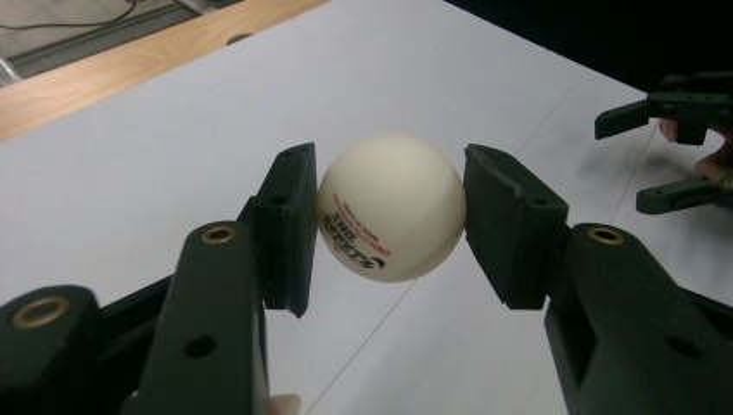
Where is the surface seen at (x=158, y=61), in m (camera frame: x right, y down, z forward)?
(-0.224, -0.158, 0.401)

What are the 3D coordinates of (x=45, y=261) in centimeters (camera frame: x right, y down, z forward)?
(-19.7, 3.3, 22.9)

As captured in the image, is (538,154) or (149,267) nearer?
(149,267)

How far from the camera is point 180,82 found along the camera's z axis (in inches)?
13.76

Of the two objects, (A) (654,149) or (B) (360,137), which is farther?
(A) (654,149)

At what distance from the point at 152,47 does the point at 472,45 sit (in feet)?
1.213

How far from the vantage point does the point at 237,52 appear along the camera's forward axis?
1.275 feet

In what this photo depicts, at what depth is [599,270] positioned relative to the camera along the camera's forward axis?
0.221 feet

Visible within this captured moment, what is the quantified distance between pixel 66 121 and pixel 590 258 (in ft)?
1.238

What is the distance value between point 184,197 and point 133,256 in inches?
2.06

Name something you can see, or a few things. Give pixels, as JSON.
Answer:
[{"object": "ball", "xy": [391, 208]}]

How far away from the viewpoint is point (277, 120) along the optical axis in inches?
13.00

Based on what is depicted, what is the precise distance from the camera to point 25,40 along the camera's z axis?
1.478m

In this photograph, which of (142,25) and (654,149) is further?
(142,25)

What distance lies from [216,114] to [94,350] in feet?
0.973

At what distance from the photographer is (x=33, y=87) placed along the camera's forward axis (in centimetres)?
35.5

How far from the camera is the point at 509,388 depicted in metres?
0.216

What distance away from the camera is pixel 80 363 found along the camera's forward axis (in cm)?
5.7
